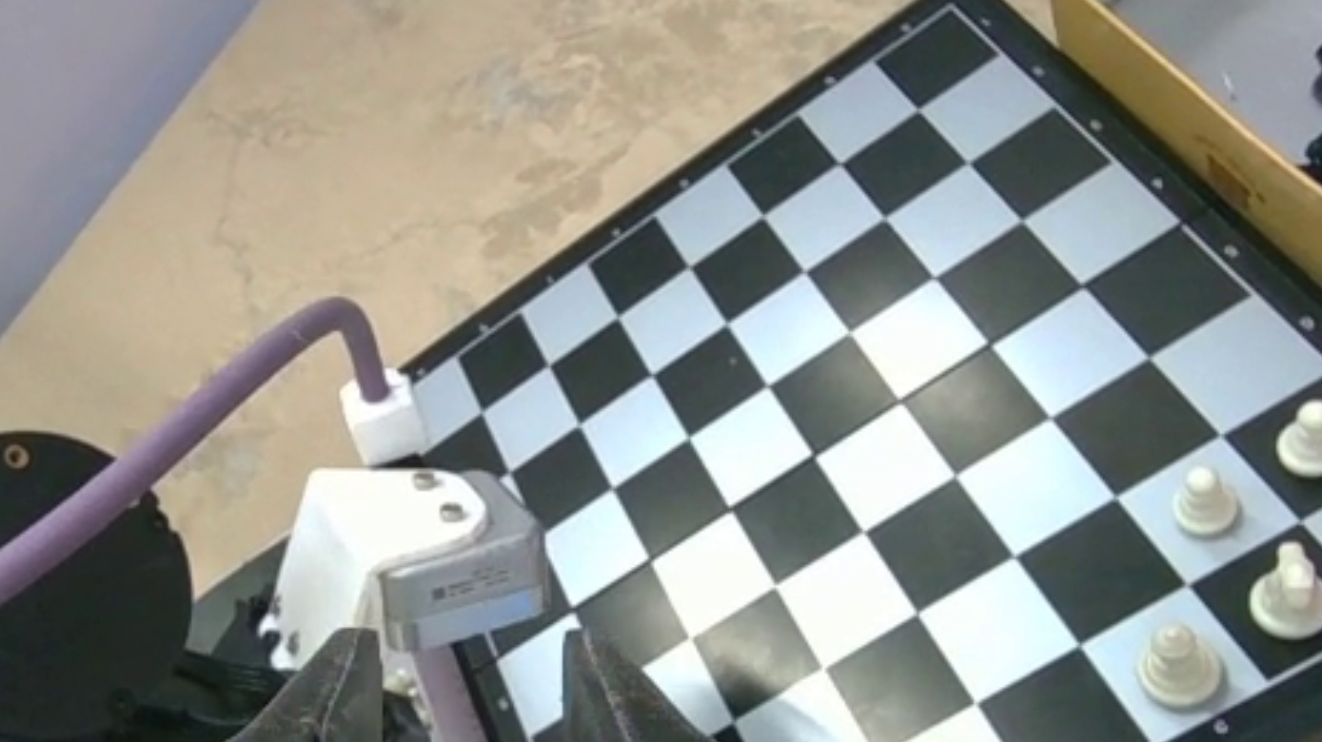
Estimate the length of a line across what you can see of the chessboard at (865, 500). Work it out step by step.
Real size ≈ 27.8 cm
Opposite edges: (477, 703), (1297, 275)
Apparent size = sqrt((1297 - 477)^2 + (703 - 275)^2) = 925 px
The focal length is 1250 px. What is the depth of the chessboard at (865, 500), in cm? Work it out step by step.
Depth = focal length * real size / apparent size = 1250 * 27.8 / 925 = 37.6 cm
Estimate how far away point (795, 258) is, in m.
0.432
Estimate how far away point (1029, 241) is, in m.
0.390
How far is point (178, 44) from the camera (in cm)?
72.0
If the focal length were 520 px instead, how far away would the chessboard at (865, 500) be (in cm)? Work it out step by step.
Depth = focal length * real size / apparent size = 520 * 27.8 / 925 = 15.6 cm
